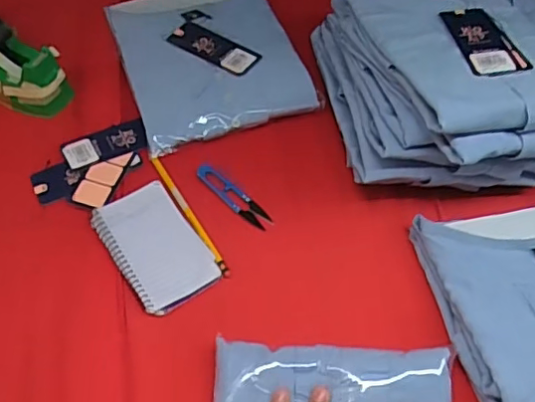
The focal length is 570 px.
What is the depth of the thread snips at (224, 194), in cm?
63.3
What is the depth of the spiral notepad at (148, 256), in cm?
59.3
